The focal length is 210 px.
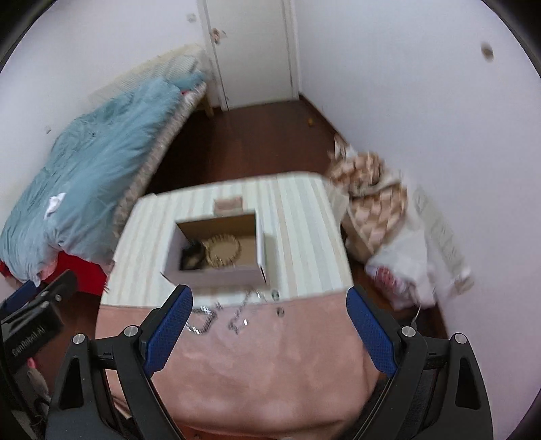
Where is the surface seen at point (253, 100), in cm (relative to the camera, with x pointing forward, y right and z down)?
(213.2, -19.4, -152.9)

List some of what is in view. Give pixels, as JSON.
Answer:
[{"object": "silver chain", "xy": [205, 320]}]

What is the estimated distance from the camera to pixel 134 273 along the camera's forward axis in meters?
0.417

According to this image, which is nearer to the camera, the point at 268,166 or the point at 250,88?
the point at 268,166

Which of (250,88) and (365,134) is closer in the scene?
(365,134)

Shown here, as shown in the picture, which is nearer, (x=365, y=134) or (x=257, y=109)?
(x=365, y=134)

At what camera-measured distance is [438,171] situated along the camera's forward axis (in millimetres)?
533

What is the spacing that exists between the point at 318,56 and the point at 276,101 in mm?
980

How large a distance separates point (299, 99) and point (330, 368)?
2.602 m

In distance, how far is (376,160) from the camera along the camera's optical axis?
2.694 feet

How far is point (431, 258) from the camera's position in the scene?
2.044 feet

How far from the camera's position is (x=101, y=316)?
13.71 inches

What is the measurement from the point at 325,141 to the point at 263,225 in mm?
1295

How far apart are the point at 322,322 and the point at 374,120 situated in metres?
1.014

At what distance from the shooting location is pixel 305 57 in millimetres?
1505

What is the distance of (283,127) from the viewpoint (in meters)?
1.683

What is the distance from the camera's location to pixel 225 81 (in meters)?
1.874

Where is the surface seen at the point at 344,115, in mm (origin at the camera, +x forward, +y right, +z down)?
(1221, 514, -791)
